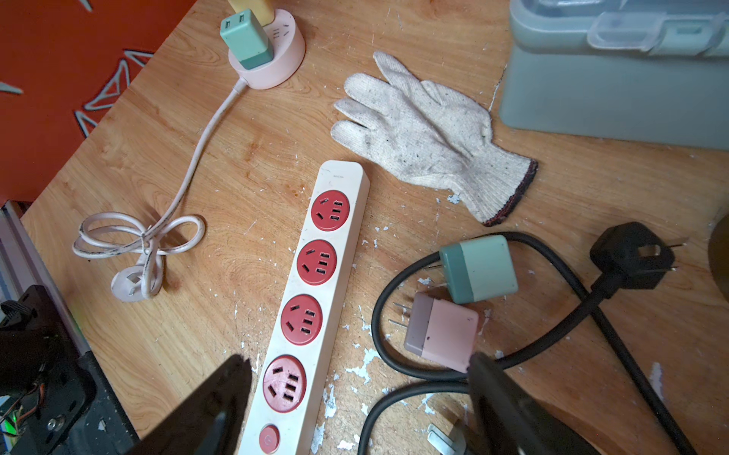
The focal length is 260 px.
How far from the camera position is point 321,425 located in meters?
0.209

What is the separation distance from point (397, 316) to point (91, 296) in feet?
1.245

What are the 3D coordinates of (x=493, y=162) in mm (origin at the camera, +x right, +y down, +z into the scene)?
(121, -50, 226)

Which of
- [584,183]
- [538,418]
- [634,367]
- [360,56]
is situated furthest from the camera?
[360,56]

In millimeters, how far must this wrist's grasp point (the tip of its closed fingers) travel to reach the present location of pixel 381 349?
123

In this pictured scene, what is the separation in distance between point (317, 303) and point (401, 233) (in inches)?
3.75

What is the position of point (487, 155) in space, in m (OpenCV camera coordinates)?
(0.117, -0.056, 0.229)

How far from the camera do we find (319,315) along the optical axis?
0.670 ft

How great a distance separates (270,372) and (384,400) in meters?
0.092

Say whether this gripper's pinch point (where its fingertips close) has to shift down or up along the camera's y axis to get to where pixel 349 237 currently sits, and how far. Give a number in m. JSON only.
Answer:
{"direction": "up", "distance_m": 0.039}

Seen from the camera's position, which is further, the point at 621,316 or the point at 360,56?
the point at 360,56

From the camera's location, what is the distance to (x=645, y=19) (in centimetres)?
12.1

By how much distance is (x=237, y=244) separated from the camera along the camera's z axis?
11.20 inches

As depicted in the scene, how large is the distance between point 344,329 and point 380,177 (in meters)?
0.141

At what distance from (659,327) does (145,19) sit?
78.6 cm

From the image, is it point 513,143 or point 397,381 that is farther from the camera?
point 513,143

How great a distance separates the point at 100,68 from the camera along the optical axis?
1.497ft

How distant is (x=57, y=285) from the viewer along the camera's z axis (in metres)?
0.340

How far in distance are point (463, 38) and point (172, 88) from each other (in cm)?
43.3

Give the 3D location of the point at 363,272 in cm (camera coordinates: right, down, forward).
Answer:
(0.6, 4.3, 23.8)

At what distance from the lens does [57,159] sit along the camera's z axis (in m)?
0.465

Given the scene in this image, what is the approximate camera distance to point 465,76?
27.0cm

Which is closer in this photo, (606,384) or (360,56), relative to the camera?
(606,384)

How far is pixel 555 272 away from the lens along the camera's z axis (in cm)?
19.8

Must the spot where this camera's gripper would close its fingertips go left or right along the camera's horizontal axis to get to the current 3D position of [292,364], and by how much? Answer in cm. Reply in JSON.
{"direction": "left", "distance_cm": 5.1}

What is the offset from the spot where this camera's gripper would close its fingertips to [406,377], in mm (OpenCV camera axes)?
(39, 65, 108)

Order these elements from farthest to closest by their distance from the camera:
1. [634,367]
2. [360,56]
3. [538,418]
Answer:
1. [360,56]
2. [634,367]
3. [538,418]
